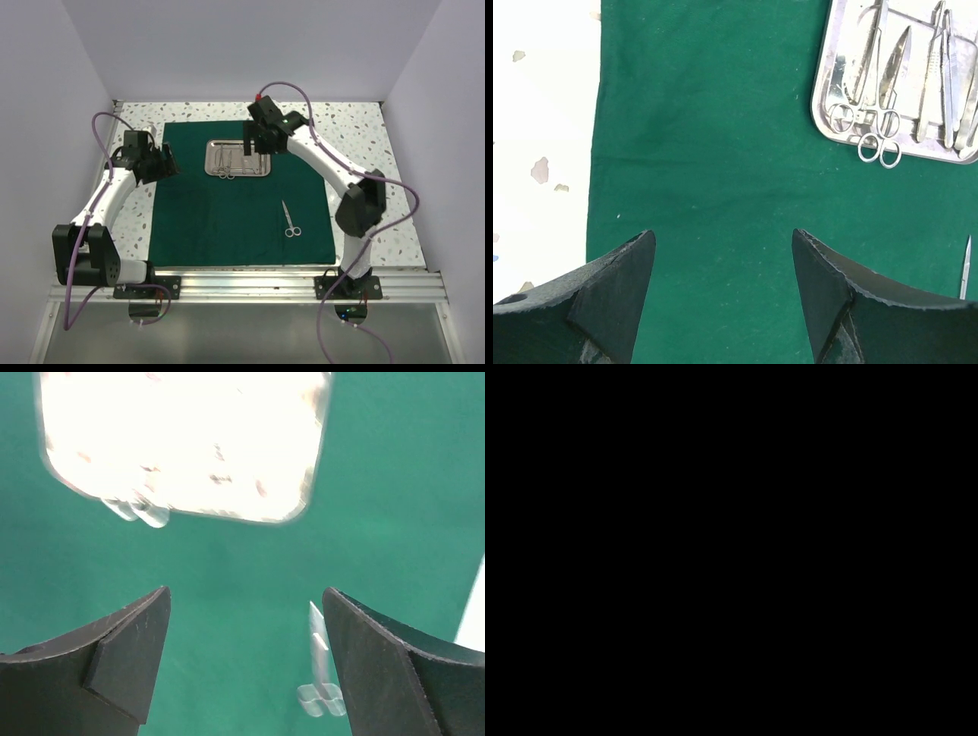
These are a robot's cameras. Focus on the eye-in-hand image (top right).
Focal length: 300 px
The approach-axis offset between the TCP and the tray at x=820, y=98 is 156 mm.
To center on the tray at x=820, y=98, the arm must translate right.
